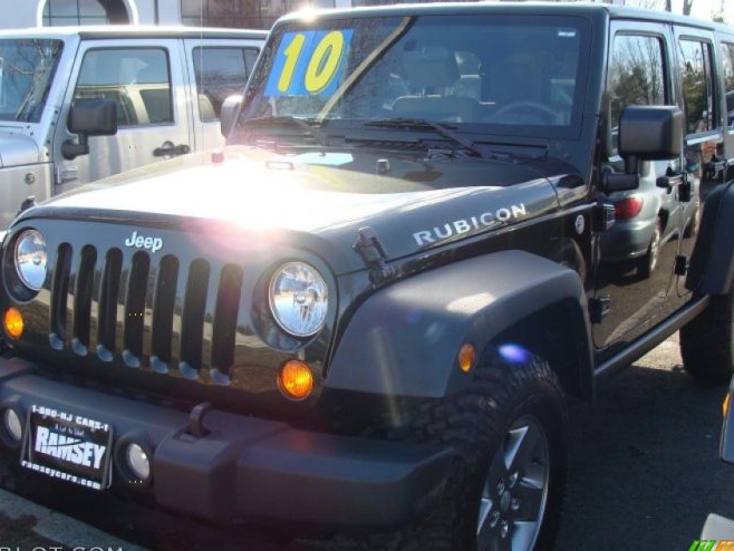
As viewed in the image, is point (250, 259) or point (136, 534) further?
point (136, 534)

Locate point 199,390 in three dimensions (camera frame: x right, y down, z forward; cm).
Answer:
(-49, 33, 271)

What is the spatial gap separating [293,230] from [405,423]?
2.02 ft

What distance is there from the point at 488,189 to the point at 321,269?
0.89 metres

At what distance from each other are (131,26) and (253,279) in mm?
4213

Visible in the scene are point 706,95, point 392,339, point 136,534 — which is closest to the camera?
point 392,339

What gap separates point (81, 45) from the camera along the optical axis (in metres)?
5.65

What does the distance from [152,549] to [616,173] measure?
7.55ft

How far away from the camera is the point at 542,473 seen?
3.06 meters

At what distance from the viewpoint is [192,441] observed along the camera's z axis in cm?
248

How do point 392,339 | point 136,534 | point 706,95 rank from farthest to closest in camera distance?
point 706,95, point 136,534, point 392,339

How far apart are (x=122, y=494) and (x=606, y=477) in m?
2.27

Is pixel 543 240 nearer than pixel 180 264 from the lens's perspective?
No

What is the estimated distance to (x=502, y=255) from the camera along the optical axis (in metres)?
3.07

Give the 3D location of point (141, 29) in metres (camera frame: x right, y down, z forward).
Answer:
(-1.49, -1.62, 6.10)

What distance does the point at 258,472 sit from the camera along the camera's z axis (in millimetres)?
2404

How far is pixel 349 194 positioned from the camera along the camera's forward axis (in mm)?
3075

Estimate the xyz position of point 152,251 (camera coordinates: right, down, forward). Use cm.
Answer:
(-64, -7, 278)

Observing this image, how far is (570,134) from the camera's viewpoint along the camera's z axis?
364 centimetres

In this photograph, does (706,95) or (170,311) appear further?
(706,95)

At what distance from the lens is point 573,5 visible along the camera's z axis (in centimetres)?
386

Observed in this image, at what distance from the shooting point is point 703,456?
437cm

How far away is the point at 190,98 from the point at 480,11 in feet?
9.64
